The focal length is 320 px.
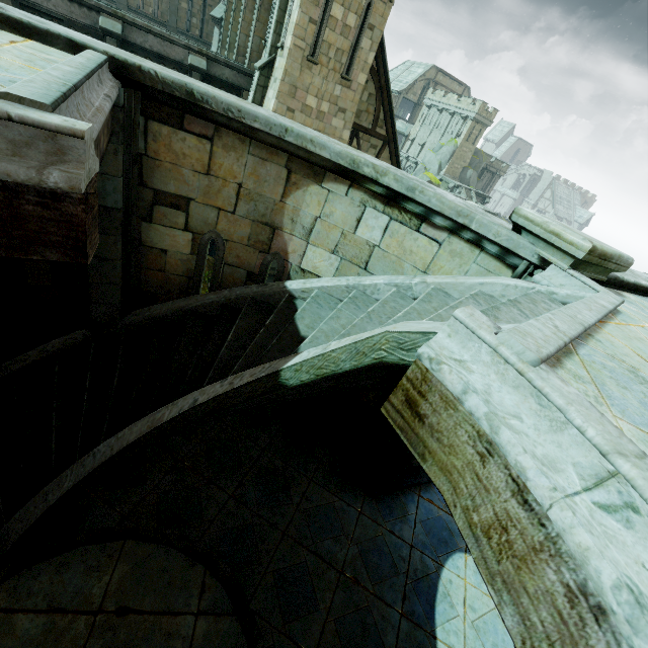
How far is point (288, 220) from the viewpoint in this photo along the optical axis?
4590 mm

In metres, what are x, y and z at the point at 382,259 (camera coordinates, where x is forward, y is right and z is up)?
(4.50, 0.81, 0.89)

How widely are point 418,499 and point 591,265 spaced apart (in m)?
4.70

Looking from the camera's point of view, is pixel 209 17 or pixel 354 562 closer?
pixel 354 562

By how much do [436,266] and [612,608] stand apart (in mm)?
3730

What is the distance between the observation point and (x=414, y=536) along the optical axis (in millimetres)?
5324

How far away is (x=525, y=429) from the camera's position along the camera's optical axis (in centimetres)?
115

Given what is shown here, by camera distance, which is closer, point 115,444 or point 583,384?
point 583,384

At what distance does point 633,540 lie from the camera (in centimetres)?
88

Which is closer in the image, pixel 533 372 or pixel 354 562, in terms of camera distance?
pixel 533 372

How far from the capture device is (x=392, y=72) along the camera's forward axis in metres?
66.4

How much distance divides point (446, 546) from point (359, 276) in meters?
4.69

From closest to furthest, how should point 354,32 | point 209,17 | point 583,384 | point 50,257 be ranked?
point 583,384 < point 50,257 < point 354,32 < point 209,17

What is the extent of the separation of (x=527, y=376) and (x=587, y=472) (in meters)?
0.33

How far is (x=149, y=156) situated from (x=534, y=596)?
16.4 ft

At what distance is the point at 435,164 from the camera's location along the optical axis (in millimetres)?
53625

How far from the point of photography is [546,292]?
10.3ft

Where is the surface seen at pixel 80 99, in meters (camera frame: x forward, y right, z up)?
(2.06, -1.55, 1.43)

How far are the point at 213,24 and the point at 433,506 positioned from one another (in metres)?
34.8

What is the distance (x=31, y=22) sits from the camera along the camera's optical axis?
293cm

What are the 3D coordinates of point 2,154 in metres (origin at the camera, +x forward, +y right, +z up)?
(1.36, -1.35, 0.71)

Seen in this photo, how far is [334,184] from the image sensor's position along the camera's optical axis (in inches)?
167

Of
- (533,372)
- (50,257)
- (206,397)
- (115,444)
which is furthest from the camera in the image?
(115,444)
